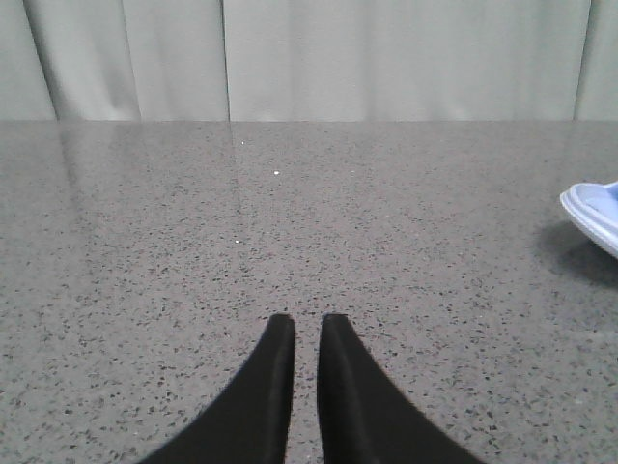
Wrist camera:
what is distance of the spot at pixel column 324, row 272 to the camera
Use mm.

295 mm

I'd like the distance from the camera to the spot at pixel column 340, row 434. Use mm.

79 mm

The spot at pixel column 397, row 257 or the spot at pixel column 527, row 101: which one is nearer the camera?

The spot at pixel column 397, row 257

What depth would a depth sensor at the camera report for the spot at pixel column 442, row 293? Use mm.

272 mm

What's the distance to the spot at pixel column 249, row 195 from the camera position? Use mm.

409 mm

